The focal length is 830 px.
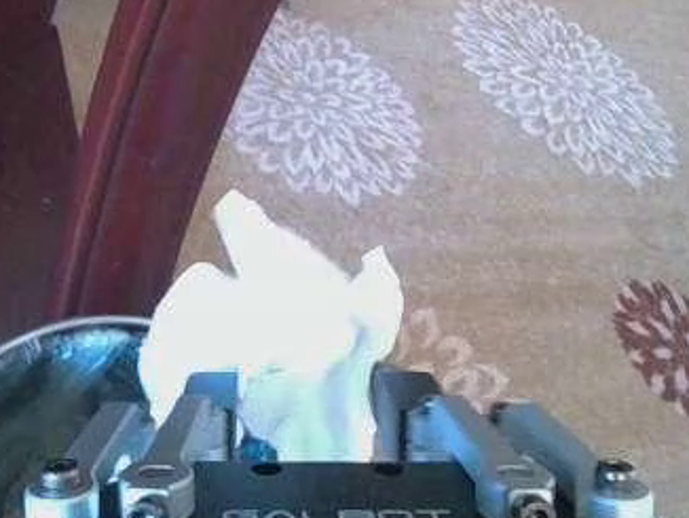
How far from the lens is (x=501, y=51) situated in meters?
1.345

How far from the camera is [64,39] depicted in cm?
85.7

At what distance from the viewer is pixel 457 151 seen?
3.652ft

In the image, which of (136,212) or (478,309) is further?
(478,309)

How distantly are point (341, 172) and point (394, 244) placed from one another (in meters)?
0.111

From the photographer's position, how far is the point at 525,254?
3.430 feet

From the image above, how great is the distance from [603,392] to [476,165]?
0.331 meters

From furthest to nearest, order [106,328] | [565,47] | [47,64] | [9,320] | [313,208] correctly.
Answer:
[565,47] > [313,208] > [47,64] > [9,320] > [106,328]

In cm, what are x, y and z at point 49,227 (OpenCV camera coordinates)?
(-24.0, -2.6, 65.7)

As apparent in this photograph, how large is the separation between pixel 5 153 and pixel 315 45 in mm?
537

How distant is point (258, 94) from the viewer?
991 millimetres

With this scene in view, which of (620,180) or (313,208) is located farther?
(620,180)

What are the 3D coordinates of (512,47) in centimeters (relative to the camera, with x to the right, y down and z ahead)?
(27.6, -35.0, 137.1)

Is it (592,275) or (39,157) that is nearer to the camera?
(39,157)

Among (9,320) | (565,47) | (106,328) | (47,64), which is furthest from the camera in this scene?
(565,47)

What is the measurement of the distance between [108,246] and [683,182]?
111.5 centimetres

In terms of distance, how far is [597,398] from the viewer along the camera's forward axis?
94.8cm

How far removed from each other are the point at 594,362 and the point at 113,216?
27.10 inches

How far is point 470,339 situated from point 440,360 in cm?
5.9

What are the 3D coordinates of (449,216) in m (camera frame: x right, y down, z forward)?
(0.126, -0.053, 1.019)

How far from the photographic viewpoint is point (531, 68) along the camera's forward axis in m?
1.354

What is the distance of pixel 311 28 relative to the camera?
3.710 feet

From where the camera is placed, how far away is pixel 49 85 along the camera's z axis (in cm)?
74.8
